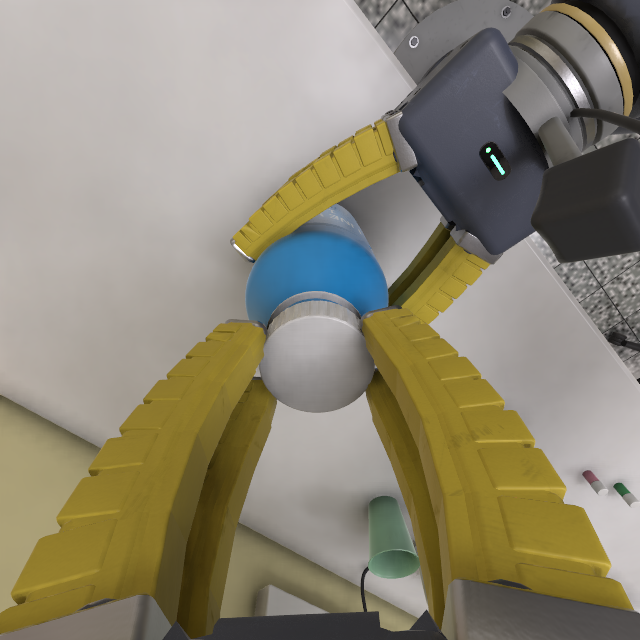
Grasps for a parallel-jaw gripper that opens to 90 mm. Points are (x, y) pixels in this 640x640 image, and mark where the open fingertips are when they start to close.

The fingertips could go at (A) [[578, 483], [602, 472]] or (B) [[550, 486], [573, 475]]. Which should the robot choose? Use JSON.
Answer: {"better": "A", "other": "misses"}

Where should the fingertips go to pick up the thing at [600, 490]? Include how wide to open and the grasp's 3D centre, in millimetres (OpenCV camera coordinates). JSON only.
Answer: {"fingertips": [[578, 482], [602, 471]], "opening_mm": 36, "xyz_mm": [396, 230, 480]}

